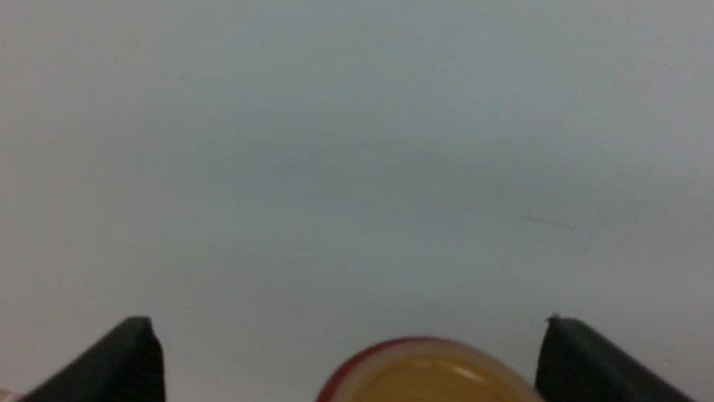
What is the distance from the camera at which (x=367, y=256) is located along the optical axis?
0.822 feet

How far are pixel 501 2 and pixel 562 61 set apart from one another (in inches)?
0.90

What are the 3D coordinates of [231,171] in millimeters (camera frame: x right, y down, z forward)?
(-43, -10, 239)

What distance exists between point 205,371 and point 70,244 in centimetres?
8.5

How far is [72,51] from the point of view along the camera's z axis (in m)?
0.22

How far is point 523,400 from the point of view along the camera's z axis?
9.2 cm

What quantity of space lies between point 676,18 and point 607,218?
0.215ft

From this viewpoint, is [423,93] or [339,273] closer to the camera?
[423,93]

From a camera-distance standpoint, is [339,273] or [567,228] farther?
[339,273]

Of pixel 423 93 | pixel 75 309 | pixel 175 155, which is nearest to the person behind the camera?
pixel 423 93

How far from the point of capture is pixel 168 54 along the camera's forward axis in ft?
0.70

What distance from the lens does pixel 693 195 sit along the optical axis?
20.5 cm

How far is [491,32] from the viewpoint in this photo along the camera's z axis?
186 mm

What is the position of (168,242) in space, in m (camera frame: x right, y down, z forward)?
(-0.072, 0.016, 0.269)

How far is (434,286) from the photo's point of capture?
0.25 meters

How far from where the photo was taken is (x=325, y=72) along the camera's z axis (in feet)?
0.67

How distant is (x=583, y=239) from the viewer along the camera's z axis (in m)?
0.22

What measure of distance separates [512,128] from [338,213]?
0.07 meters

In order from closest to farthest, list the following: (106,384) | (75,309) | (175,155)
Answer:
(106,384)
(175,155)
(75,309)

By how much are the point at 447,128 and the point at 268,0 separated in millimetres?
63

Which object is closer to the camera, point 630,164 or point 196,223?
point 630,164

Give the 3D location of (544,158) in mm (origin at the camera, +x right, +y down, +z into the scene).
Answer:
(54, -12, 207)

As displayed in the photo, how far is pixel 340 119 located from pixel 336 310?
8.9 centimetres
